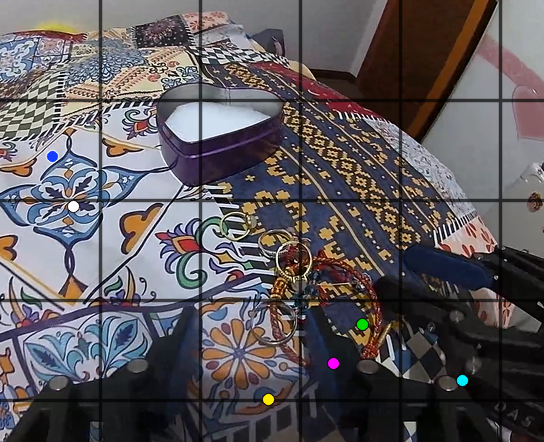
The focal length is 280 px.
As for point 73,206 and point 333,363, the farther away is point 73,206.
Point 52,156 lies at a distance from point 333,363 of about 0.244 m.
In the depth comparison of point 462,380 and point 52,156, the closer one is point 462,380.
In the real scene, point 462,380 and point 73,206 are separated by 0.225 m, point to point.
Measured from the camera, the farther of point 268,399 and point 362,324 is point 362,324.
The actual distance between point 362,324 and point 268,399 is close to 0.063 m.
